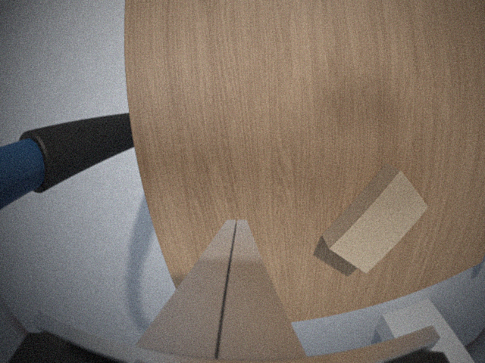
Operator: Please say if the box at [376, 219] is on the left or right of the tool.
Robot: right
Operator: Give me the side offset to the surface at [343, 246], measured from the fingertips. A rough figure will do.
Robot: right 108 millimetres
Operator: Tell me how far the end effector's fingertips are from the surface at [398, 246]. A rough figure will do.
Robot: 277 millimetres
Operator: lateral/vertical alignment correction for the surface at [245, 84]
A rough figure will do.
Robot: right 1 millimetre, up 86 millimetres
